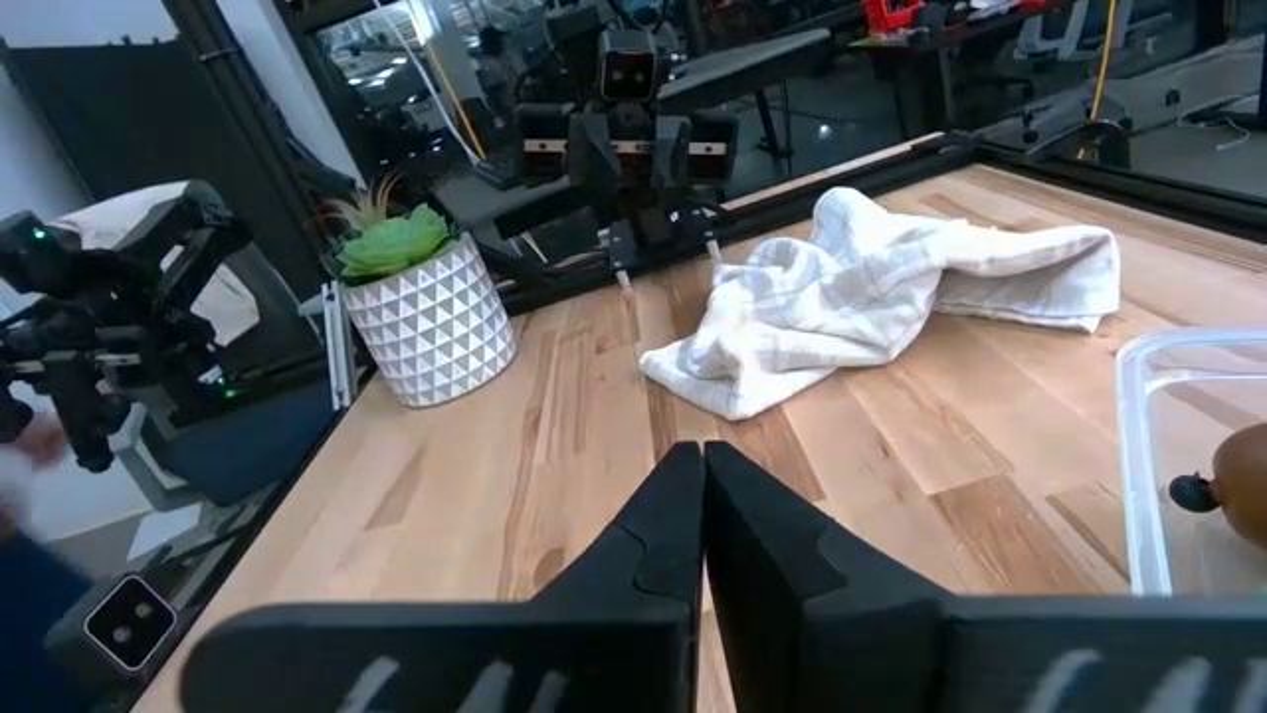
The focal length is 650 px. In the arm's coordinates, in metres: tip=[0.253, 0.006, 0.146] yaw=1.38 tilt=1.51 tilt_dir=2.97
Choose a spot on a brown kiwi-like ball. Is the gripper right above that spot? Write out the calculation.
Brown kiwi-like ball: pixel (1238, 486)
Spot straight below the gripper: below the image
Offset right in the image ≈ 0.164 m
Offset up in the image ≈ 0.091 m
Image right, in the arm's axes = (cos(yaw), sin(yaw)) = (cos(1.38), sin(1.38)) = (0.190, 0.982)
Image up, in the arm's axes = (-sin(yaw), cos(yaw)) = (-0.982, 0.190)
Move = offset right × image right + offset up × image up = 0.164 × (0.190, 0.982) + 0.091 × (-0.982, 0.190) = (-0.058, 0.178) m
New position = tip + move = (0.253, 0.006) + (-0.058, 0.178) = (0.195, 0.184) m
Length of the move = √((-0.058)² + 0.178²) = 0.187 m
Lined up (within 0.02 m)? 0.187 ≥ 0.02, so no
